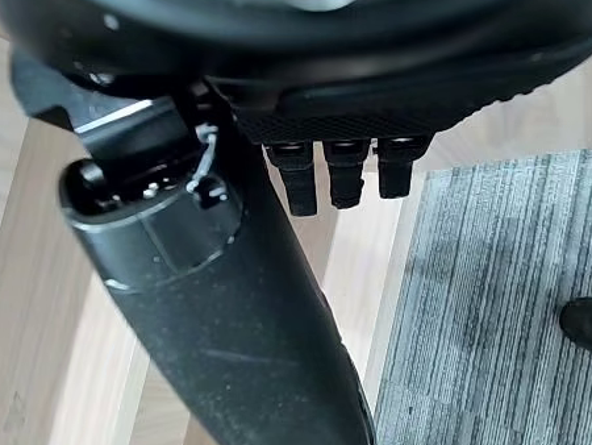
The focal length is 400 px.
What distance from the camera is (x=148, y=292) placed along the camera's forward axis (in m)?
0.071

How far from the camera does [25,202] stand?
1.530ft

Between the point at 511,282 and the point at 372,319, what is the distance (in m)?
0.212

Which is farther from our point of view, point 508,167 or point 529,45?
point 508,167

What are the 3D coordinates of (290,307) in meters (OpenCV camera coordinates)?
(-0.001, 0.017, 0.080)

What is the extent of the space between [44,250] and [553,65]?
0.463m

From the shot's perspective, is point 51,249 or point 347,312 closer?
point 51,249

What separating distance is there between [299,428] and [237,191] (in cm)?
5.6

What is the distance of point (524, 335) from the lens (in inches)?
22.20

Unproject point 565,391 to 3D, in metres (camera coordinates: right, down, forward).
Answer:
(0.367, 0.231, 0.527)

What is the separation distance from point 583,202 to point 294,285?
0.628m

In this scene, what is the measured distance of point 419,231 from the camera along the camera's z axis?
2.173 ft

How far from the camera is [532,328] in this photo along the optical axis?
56.1 centimetres

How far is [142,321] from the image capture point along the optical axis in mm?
74

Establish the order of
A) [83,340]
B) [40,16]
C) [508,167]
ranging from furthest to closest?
[508,167] → [83,340] → [40,16]

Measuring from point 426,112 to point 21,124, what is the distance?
58.5 cm

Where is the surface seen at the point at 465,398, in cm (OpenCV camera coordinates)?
(25.6, 26.6, 58.8)

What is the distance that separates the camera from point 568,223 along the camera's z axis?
56.1 cm

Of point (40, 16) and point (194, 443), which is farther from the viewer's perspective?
point (194, 443)

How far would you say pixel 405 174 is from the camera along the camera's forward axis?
12.6cm

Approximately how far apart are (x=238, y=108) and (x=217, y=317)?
38mm

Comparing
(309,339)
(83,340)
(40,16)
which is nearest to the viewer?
(40,16)

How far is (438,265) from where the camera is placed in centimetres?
63.7
